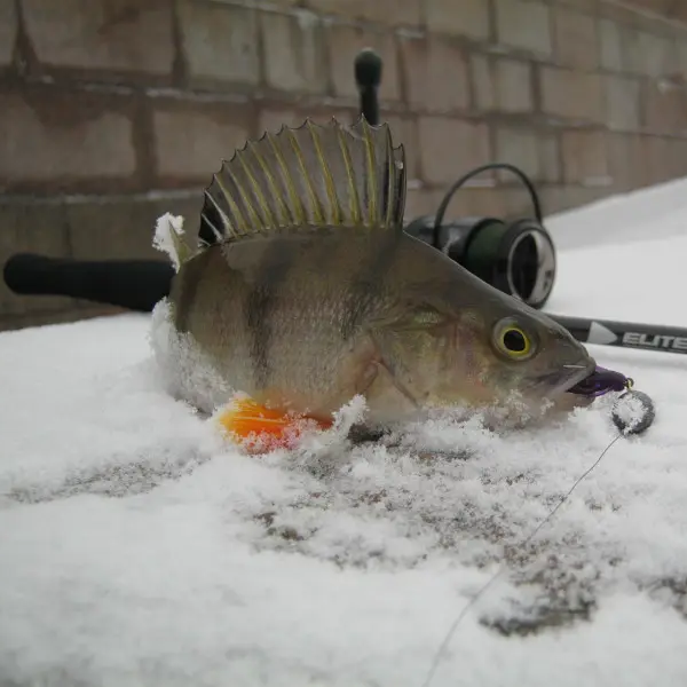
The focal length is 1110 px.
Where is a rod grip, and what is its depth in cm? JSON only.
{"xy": [91, 278], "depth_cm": 53.7}
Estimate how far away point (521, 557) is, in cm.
26.5
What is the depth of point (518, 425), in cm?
33.0
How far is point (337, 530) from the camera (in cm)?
27.8
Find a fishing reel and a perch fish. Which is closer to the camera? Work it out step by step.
Fishing reel: pixel (478, 236), depth ≈ 55.0 cm
Perch fish: pixel (349, 300), depth ≈ 32.5 cm
Comparison: 32.5 < 55.0
Closer to the camera: perch fish
